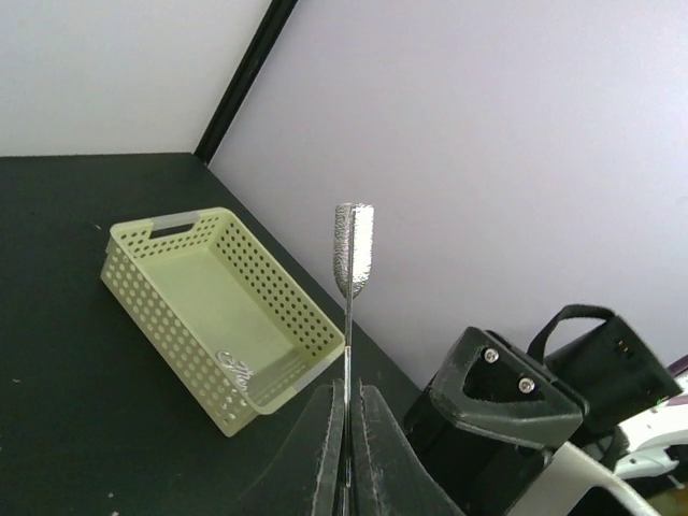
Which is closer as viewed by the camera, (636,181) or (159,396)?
(159,396)

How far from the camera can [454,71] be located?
2.254ft

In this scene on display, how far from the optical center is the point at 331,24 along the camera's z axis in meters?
0.754

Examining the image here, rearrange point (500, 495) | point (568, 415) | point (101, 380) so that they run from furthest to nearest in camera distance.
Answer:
1. point (101, 380)
2. point (500, 495)
3. point (568, 415)

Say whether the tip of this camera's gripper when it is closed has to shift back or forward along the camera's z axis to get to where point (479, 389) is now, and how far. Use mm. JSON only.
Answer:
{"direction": "forward", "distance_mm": 115}

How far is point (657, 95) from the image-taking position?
58.6 cm

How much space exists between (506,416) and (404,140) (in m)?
0.643

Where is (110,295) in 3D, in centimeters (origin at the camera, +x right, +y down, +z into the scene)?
(-30.2, 4.3, 53.7)

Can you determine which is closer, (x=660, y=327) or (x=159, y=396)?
(x=159, y=396)

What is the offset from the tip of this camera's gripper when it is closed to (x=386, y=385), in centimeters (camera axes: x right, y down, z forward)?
(7.1, 18.4, 64.2)

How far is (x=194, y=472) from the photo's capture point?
1.470 ft

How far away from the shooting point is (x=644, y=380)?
0.246 m

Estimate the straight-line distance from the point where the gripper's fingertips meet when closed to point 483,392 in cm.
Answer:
13.6

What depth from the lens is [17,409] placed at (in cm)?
39.4

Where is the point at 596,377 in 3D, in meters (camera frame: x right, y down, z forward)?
(0.155, 0.072, 0.259)

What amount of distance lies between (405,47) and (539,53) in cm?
21.1

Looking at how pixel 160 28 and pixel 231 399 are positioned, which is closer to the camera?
pixel 231 399

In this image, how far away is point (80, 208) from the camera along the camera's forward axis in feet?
1.995

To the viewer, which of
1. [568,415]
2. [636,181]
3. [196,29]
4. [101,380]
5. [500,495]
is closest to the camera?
[568,415]

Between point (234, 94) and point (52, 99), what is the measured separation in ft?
1.110

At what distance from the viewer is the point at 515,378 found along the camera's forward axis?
20.4 centimetres

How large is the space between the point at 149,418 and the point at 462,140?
0.609 metres

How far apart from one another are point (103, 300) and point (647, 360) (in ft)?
1.834

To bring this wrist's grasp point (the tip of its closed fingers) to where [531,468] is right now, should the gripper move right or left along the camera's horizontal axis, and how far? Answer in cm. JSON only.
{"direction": "right", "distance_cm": 8.8}

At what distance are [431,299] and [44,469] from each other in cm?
61.1

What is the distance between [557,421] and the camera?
7.14 inches

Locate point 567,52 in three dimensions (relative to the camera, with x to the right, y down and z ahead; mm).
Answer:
(327, -309, 617)
